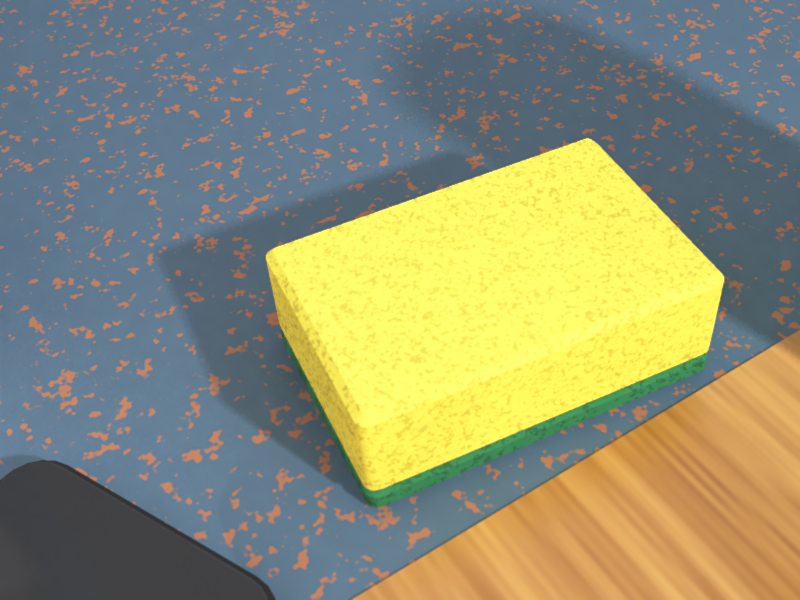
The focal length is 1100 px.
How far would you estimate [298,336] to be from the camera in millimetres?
258

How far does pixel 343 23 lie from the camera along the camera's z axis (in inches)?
15.33

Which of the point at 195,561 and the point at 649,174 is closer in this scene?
the point at 195,561

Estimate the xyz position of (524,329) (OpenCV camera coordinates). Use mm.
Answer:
(27, 6, 241)

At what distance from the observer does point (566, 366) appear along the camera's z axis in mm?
244

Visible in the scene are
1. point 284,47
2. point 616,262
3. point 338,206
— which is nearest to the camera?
point 616,262

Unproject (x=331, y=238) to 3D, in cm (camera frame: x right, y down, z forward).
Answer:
(-1.6, -1.5, 26.4)

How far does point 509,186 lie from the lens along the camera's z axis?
0.27 m

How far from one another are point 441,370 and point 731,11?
214mm

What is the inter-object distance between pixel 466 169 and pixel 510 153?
15 mm

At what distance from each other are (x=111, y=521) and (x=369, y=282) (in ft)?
0.26

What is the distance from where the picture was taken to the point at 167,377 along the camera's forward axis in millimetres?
282

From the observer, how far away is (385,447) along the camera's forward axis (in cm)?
23.5

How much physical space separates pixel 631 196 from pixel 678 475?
0.07 metres

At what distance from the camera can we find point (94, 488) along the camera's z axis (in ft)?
0.82

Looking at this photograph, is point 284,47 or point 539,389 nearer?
point 539,389

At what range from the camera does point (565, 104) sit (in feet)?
1.15

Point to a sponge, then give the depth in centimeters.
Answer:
(490,316), 24.4 centimeters
